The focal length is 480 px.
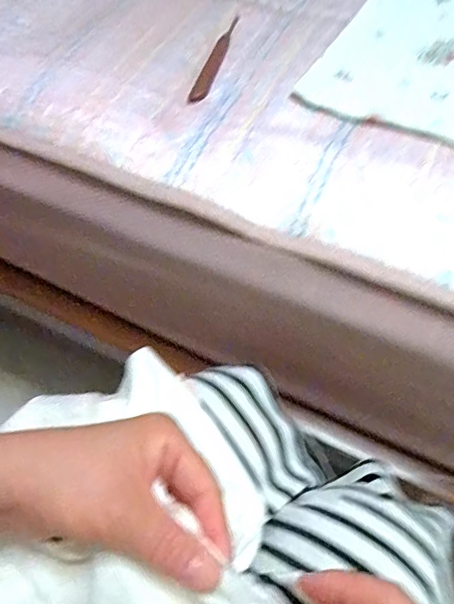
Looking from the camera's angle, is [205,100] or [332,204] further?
[205,100]

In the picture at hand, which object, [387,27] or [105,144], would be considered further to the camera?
[387,27]

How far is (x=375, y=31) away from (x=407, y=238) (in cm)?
21.7

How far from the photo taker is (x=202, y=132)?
0.368 meters

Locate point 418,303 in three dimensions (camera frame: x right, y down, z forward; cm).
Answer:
(12.1, 0.1, 30.4)

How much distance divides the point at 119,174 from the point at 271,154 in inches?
4.50

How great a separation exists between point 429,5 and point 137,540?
48.3 centimetres

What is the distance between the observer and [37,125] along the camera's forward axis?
38.9cm

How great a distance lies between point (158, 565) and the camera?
224mm

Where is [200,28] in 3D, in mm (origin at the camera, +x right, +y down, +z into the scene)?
(-24, -243, 426)

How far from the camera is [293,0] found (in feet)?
1.459

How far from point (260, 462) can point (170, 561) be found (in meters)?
0.112

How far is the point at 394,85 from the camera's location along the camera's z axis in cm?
37.4

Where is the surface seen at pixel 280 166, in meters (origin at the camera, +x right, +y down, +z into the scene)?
(0.039, -0.098, 0.347)

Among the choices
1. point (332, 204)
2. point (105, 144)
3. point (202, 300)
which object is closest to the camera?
point (332, 204)

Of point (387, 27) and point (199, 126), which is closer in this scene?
point (199, 126)

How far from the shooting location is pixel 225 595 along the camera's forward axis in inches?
8.96

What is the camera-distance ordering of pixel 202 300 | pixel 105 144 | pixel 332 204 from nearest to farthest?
pixel 332 204 → pixel 105 144 → pixel 202 300

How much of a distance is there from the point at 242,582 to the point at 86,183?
295 millimetres

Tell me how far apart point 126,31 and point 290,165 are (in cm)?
20.7

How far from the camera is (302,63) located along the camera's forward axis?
1.284 ft

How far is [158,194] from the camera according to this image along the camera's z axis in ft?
1.158

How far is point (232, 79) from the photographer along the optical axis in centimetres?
39.6
